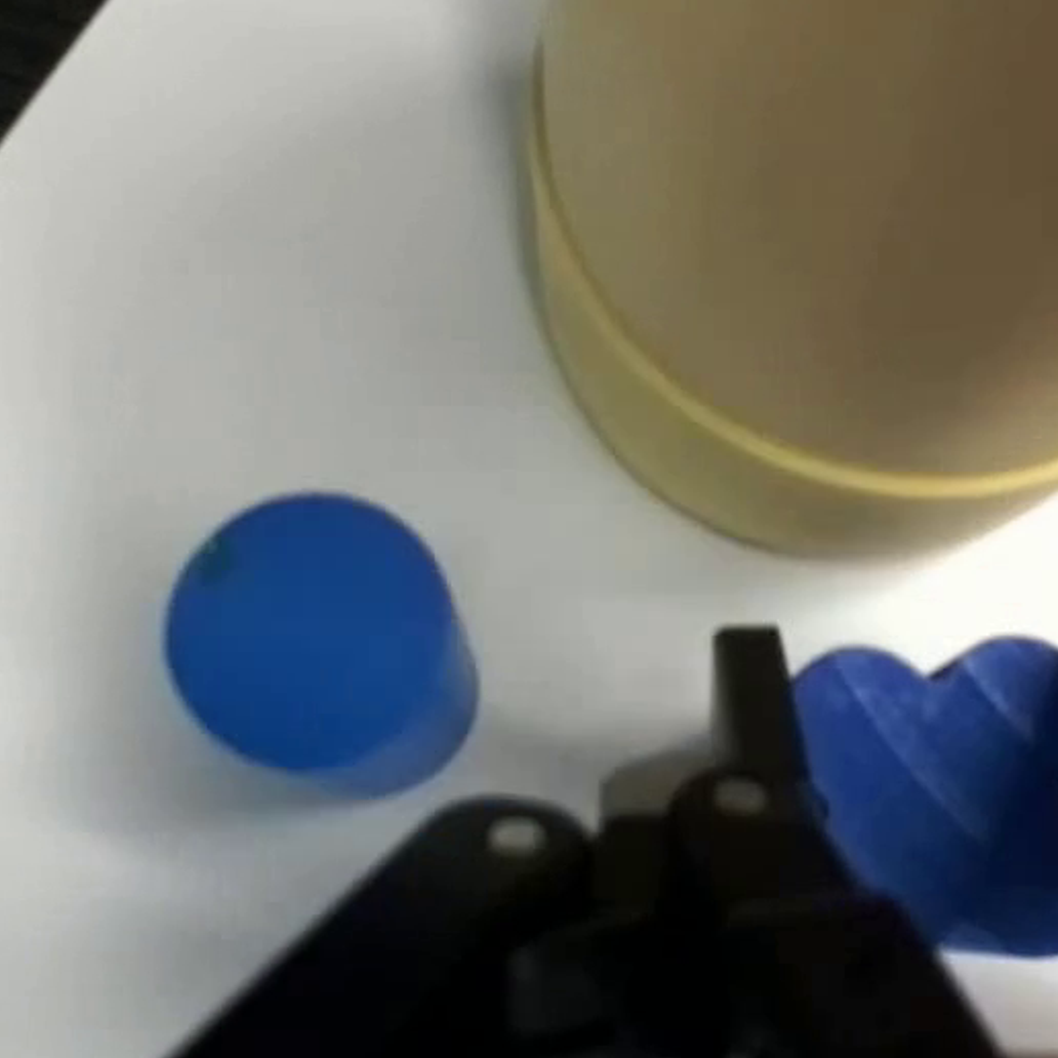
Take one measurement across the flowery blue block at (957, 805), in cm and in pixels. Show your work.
Real span ≈ 3.2 cm
Opposite edges: (937, 670), (980, 954)
Span in pixels = √((980 − 937)² + (954 − 670)²) = 287 px
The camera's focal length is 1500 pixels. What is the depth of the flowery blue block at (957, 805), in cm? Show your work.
Distance from the camera = focal length × real span ÷ span in pixels = 1500 × 3.2 ÷ 287 = 16.7 cm
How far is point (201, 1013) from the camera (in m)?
0.207
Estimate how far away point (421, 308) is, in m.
0.228
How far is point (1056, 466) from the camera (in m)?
0.178
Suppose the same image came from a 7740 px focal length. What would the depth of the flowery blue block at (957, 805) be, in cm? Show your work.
Distance from the camera = focal length × real span ÷ span in pixels = 7740 × 3.2 ÷ 287 = 86.3 cm
